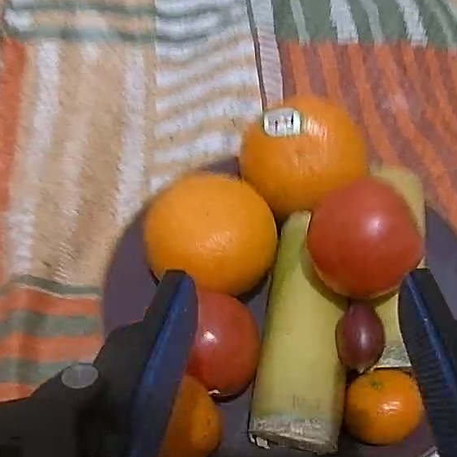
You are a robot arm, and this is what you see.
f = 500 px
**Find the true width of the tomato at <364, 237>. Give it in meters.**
Just about 0.045 meters.

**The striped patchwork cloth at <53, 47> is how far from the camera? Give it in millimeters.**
Roughly 322 millimeters from the viewpoint.

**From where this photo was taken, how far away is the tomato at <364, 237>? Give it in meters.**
Approximately 0.192 meters.

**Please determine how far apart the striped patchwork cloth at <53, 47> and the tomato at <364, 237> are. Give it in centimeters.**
approx 26.4 centimeters

